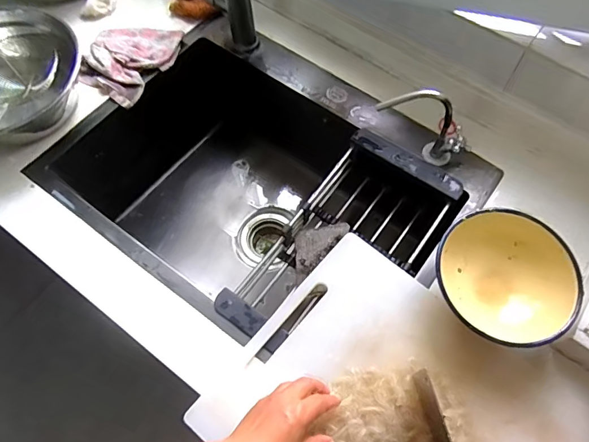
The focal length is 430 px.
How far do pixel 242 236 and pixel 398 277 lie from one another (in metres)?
0.342

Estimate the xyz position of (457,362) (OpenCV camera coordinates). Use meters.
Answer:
(0.194, 0.168, 0.497)

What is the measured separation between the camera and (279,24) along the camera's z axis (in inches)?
30.37

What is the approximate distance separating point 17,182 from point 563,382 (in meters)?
0.754

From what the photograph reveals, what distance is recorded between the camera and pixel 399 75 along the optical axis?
72.0 cm

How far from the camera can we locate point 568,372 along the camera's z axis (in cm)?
49.9

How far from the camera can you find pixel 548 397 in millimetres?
482

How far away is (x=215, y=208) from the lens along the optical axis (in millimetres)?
809

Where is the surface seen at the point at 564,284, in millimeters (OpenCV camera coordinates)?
(324, 77, 500)

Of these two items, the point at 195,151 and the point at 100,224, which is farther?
the point at 195,151

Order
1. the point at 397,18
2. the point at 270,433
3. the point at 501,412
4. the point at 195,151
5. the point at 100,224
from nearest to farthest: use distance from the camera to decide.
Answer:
the point at 270,433 < the point at 501,412 < the point at 100,224 < the point at 397,18 < the point at 195,151

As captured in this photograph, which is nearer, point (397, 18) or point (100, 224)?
point (100, 224)

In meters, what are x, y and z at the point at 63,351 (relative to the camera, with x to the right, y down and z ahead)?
(-0.750, 0.428, 1.445)

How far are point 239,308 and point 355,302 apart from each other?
146 millimetres

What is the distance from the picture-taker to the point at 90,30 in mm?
764

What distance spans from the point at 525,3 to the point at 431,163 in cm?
27.0

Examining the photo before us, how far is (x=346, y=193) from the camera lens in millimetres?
708

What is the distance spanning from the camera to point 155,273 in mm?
568

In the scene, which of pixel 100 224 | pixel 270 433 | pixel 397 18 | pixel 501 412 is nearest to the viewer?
pixel 270 433

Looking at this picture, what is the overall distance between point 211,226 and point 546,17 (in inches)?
24.82

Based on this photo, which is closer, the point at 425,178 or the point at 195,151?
the point at 425,178

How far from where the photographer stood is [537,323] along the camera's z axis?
1.638ft

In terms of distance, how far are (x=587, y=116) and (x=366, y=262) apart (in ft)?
1.318
